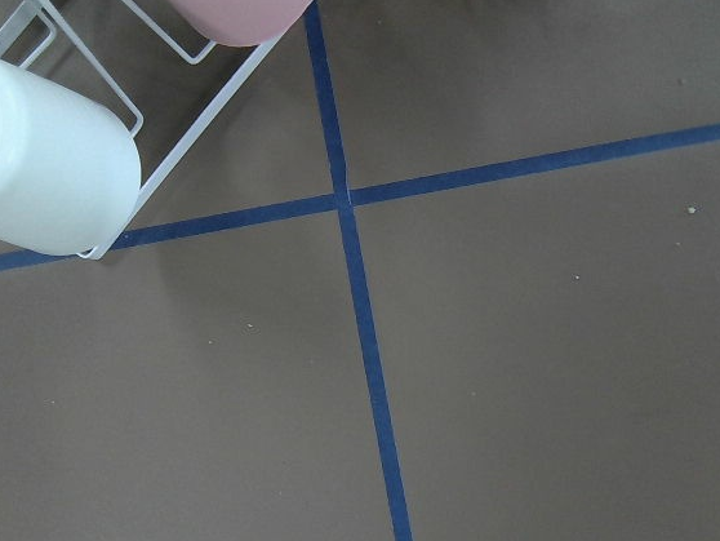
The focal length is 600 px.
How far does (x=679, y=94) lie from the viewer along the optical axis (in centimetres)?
35.9

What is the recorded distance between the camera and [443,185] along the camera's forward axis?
1.174 feet

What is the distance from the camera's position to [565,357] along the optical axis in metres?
0.352

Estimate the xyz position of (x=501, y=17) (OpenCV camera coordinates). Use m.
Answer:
(0.084, -0.150, 0.363)

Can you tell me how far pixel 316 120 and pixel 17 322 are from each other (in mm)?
218

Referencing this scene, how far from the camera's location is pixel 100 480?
13.85 inches

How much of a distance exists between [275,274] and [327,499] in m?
0.136

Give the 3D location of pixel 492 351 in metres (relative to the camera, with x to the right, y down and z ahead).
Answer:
(0.077, 0.048, 0.352)

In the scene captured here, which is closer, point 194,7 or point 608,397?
point 194,7

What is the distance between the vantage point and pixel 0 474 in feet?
1.158

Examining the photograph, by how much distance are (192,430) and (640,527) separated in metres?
0.267

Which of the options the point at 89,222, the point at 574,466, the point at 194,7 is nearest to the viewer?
the point at 89,222

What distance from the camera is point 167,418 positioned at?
0.353 metres

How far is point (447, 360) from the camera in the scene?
13.88 inches

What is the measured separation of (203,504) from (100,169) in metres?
0.209

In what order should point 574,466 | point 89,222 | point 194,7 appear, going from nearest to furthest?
point 89,222 → point 194,7 → point 574,466

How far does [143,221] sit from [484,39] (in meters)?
0.231

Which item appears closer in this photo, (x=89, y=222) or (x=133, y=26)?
(x=89, y=222)

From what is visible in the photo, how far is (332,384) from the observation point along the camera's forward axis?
1.158 ft

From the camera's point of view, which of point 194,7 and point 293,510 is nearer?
point 194,7

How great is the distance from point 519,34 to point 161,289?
26.1 centimetres

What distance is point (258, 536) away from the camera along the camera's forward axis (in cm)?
34.9

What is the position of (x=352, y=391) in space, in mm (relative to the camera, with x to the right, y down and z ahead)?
(-4, 72, 352)
